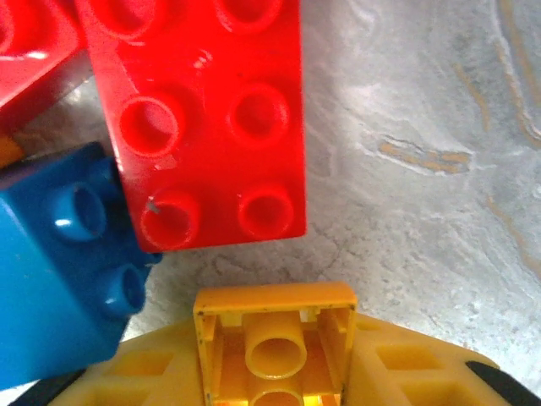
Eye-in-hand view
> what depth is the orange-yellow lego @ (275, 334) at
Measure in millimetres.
approximately 69 millimetres
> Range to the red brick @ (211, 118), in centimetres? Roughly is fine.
approximately 5 centimetres
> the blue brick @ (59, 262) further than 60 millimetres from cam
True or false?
false
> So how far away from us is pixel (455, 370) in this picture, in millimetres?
approximately 60 millimetres
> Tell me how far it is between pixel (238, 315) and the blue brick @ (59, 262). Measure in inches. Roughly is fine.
approximately 2 inches
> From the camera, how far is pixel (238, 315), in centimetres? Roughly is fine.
approximately 8 centimetres
